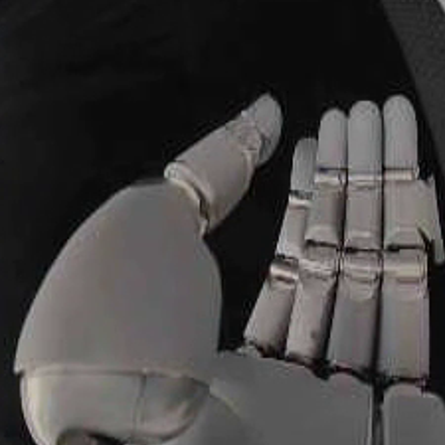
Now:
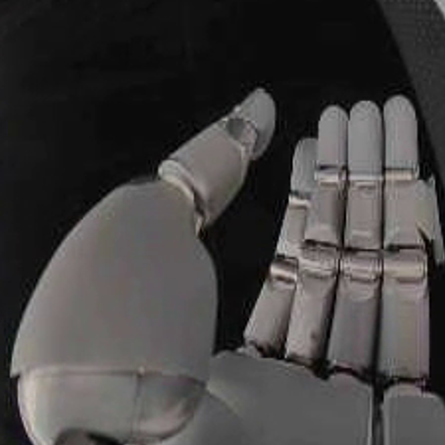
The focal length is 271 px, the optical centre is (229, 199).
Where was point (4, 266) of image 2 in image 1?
[5, 267]
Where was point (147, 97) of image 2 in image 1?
[147, 99]
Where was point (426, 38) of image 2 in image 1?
[430, 43]
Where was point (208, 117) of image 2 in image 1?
[211, 119]
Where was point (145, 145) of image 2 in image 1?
[145, 145]
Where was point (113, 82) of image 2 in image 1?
[113, 83]
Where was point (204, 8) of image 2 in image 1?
[205, 9]
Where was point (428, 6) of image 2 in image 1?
[432, 11]
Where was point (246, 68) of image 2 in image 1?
[246, 68]
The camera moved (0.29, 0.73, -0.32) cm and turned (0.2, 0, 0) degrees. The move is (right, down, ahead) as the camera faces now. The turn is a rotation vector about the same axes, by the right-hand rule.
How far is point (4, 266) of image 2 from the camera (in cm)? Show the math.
Same point in image 1: (5, 267)
Lens distortion: too large to triangulate
Depth by eye ≈ 74.3 cm
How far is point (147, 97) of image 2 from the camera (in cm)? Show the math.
Same point in image 1: (147, 99)
Lens distortion: too large to triangulate
Depth by eye ≈ 75.0 cm
